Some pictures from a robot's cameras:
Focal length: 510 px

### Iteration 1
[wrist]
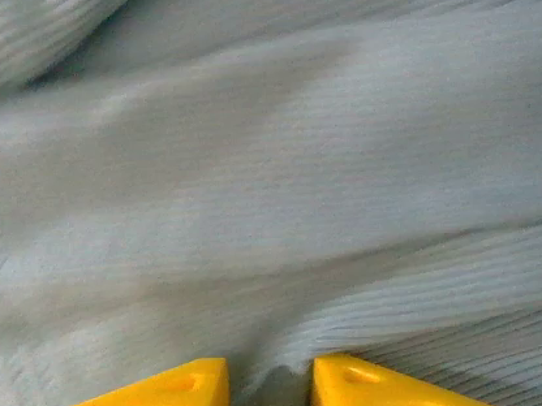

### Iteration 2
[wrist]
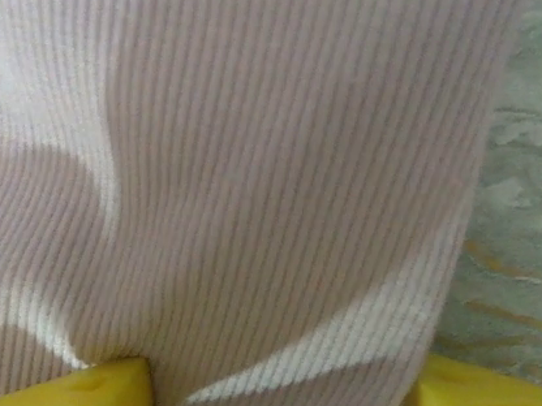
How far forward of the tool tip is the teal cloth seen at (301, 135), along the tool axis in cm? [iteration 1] 1.5 centimeters from the fingertips.
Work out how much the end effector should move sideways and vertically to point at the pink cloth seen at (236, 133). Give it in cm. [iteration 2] I'd say 0.5 centimeters left and 4.6 centimeters up.
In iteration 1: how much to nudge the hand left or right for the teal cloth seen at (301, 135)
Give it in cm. Just about 0.6 centimeters right.
